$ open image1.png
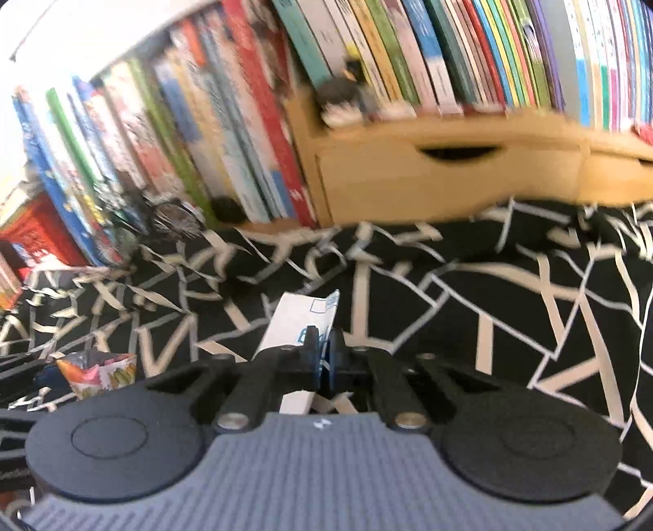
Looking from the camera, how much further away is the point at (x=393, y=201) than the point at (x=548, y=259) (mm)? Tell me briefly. It's 58 millimeters deeper.
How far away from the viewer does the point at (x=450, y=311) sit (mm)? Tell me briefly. Depth: 189 millimeters.
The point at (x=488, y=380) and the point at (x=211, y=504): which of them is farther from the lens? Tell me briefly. The point at (x=488, y=380) is farther.
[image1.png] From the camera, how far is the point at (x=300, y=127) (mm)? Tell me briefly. 224 millimeters.
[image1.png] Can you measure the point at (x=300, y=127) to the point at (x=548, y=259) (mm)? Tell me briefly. Around 222 millimeters.
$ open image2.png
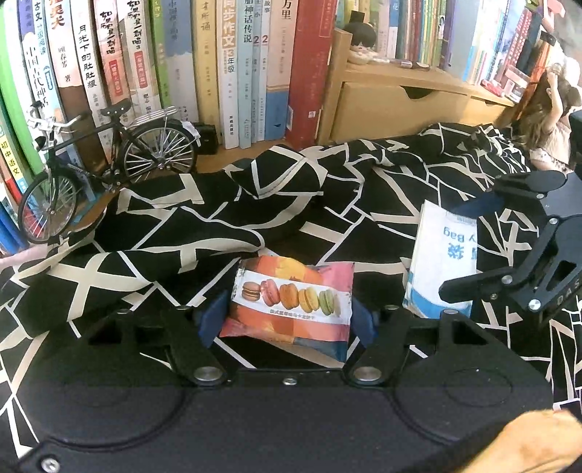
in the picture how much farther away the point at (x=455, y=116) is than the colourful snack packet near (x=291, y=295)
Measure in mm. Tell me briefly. About 202 millimeters further away.
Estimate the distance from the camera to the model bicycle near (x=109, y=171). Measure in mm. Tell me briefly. It's roughly 185 millimeters from the lens.
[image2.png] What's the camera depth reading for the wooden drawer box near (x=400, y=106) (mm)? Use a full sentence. The camera is 267 millimeters from the wooden drawer box near (x=400, y=106).
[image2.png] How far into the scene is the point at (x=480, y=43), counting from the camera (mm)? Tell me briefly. 252 millimeters from the camera.
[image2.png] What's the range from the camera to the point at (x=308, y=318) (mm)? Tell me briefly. Close to 114 millimeters.
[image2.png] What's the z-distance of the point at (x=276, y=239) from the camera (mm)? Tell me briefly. 194 millimeters or so.
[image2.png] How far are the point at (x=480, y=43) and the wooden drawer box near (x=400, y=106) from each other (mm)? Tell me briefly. Looks like 208 millimeters.
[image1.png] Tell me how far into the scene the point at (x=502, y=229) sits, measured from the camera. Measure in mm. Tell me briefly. I'd estimate 210 millimeters.
